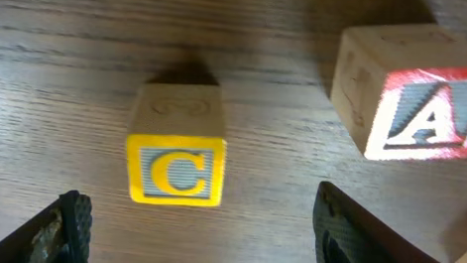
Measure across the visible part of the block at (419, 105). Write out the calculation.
Real size ≈ 4.0 cm
Edge pixels: (419, 25), (419, 159)
Size in the image = 159 - 25 = 134 px
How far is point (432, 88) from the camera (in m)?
0.080
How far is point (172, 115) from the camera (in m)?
0.101
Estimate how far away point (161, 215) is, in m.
0.157
